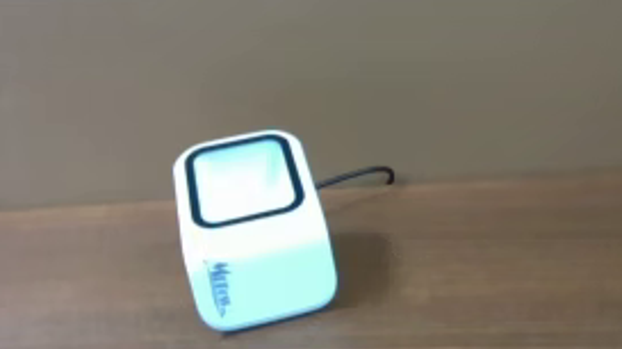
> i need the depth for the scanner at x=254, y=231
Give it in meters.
0.468 meters
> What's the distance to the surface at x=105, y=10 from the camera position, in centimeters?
64.6 centimeters
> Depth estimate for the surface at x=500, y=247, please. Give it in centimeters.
51.1 centimeters
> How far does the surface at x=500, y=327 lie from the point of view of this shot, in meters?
0.426 meters
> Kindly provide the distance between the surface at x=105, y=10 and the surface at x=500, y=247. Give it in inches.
14.9 inches
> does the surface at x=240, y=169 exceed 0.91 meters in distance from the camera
No
